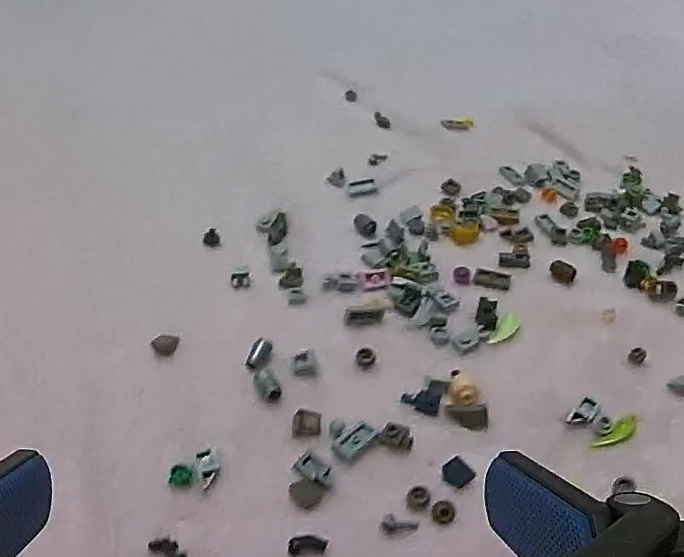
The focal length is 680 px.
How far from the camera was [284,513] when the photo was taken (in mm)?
206

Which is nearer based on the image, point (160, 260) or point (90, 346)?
point (90, 346)

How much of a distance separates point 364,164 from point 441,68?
0.544 ft

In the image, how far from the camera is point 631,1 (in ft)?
2.368

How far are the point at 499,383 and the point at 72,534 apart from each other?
0.526ft

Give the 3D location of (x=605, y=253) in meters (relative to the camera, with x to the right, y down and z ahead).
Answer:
(0.127, -0.012, 0.311)

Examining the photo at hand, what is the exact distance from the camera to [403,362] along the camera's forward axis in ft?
0.847

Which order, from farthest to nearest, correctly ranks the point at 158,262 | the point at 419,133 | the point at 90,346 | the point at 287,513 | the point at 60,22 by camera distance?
the point at 60,22 → the point at 419,133 → the point at 158,262 → the point at 90,346 → the point at 287,513

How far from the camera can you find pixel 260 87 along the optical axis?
466mm

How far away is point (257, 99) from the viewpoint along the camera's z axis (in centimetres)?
45.0

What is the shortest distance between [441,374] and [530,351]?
0.128 feet

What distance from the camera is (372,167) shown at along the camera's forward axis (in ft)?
1.226

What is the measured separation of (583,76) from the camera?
501mm

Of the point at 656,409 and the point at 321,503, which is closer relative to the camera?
the point at 321,503

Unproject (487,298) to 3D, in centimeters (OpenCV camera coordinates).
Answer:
(6.3, 0.8, 29.0)

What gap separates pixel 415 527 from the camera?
0.663 ft

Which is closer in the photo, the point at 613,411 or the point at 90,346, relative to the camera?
the point at 613,411

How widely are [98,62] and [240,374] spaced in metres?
0.392

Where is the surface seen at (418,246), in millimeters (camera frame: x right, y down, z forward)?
(36, -15, 319)

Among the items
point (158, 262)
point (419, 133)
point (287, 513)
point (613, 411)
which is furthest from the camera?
point (419, 133)

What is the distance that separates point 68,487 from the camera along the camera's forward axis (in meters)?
0.209

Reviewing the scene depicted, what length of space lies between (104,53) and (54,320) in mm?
355

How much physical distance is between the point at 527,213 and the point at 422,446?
0.160 meters
